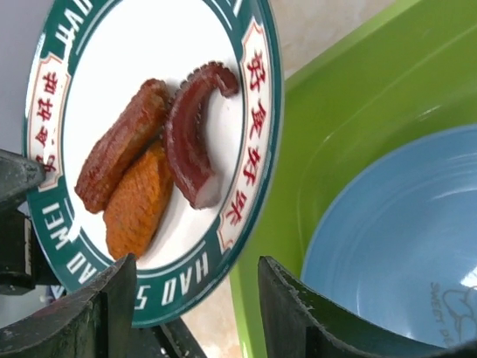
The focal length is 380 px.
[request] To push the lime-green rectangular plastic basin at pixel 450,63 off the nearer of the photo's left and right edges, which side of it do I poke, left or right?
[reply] left
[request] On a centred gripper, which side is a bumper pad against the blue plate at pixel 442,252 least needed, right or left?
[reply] left
